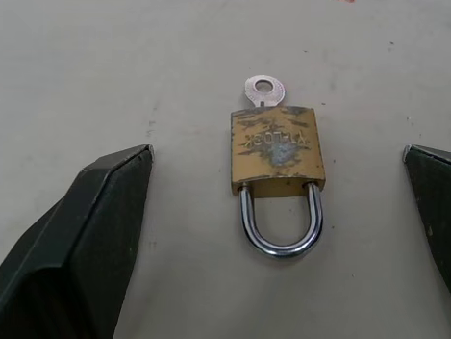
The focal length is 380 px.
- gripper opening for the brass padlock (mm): 22
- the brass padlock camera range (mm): 96
